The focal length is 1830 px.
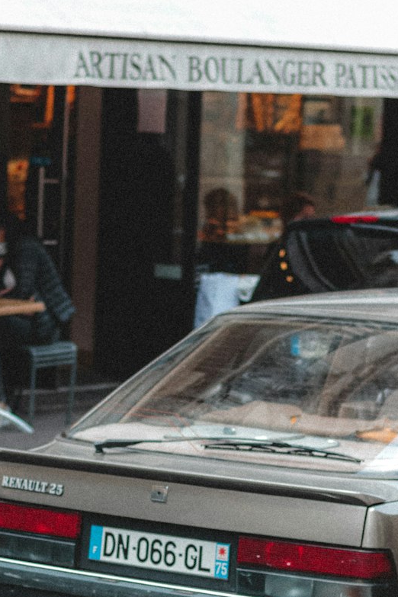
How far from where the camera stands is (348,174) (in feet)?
55.0

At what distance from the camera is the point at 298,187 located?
53.1 feet

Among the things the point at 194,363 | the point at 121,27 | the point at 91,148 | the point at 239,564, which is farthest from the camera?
the point at 91,148

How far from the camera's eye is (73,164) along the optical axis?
14.8 m

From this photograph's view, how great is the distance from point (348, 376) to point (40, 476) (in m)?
1.06

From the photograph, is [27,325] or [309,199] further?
[309,199]

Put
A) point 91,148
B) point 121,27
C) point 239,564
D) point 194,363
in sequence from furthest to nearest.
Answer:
point 91,148
point 121,27
point 194,363
point 239,564

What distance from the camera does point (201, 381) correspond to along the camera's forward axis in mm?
6304

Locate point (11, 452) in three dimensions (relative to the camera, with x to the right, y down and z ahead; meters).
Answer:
(-0.61, 0.50, 6.03)

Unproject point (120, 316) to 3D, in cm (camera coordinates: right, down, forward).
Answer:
(-65, 15, 1520)

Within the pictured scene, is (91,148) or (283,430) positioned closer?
(283,430)

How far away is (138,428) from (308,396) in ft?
1.90

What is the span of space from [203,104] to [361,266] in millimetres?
5155

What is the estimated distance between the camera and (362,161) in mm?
16887

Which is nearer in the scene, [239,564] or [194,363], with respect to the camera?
[239,564]

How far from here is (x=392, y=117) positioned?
1695 cm

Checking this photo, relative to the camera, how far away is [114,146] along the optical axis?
1501 centimetres

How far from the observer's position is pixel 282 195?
16057 millimetres

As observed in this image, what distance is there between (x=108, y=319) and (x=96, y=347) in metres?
0.27

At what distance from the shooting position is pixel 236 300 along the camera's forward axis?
14.5 m

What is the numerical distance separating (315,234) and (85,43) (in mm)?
1914

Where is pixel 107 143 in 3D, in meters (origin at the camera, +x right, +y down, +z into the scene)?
(-0.74, -1.26, 15.00)

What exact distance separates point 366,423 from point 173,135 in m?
9.61
